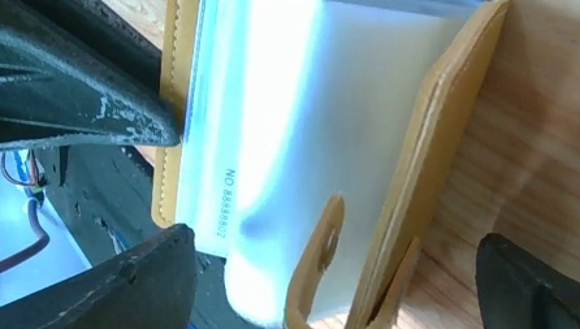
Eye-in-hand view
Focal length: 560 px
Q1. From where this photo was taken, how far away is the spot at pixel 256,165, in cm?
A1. 14.0

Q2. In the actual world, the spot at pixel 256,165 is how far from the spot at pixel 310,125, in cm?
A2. 1.9

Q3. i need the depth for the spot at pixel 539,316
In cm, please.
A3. 9.1

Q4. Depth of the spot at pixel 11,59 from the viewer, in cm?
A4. 15.6

